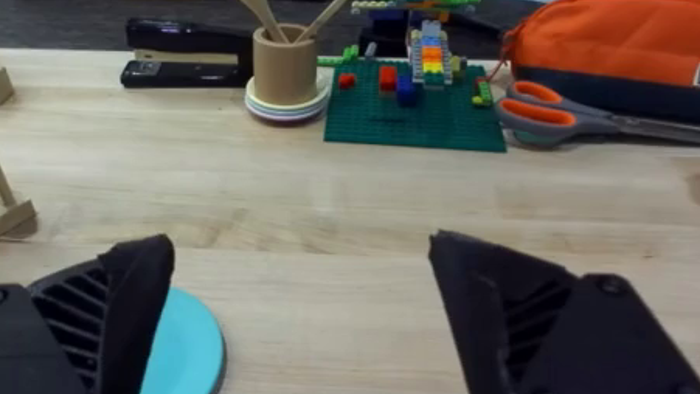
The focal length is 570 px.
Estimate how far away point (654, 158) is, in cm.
48.5
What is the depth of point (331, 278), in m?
0.382
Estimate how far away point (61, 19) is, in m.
2.979
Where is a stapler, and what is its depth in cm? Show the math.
Pixel: (193, 55)
Edges: (187, 22), (187, 86)
Size in pixels = 86 − 22 = 64 px
Actual size ≈ 6.2 cm
Distance = focal length × actual size / size in pixels = 570 × 6.2 / 64 = 55.2 cm
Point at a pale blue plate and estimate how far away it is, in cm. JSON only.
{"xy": [183, 376], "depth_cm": 31.7}
